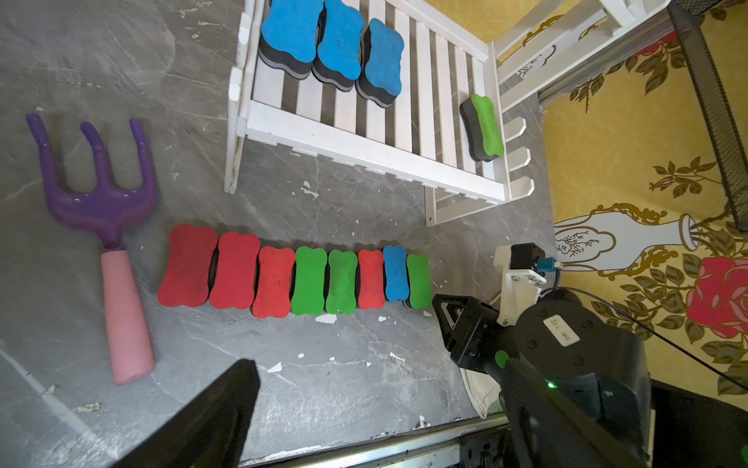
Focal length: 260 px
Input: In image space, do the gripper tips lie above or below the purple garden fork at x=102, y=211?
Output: Below.
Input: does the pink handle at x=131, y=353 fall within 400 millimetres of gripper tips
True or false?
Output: True.
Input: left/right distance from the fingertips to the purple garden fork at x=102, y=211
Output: Left by 241 millimetres.
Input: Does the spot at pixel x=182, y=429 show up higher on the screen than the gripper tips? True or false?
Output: False.
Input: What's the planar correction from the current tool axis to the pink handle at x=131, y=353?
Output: Left by 198 millimetres; down by 93 millimetres.
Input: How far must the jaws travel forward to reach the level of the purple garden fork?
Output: 148 millimetres.
